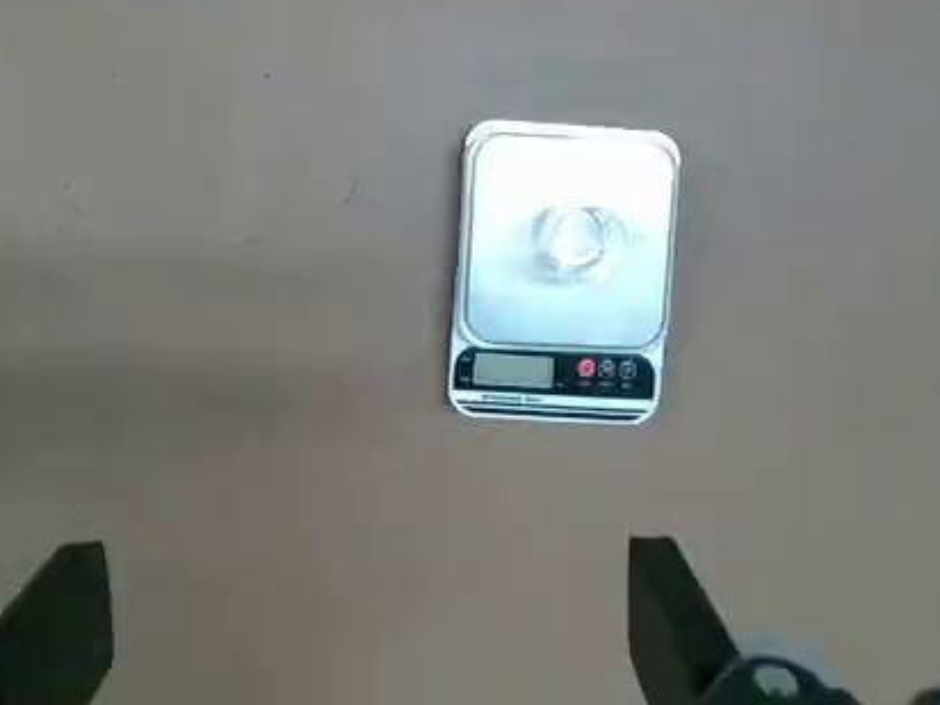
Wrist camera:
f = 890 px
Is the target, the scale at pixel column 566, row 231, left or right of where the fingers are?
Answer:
Pretty sure it's right.
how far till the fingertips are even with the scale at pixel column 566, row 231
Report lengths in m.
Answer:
0.433 meters or so.
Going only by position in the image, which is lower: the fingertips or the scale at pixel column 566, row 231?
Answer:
The fingertips are lower in the image.
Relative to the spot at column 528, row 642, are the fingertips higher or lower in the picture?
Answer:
The fingertips are higher in the picture.
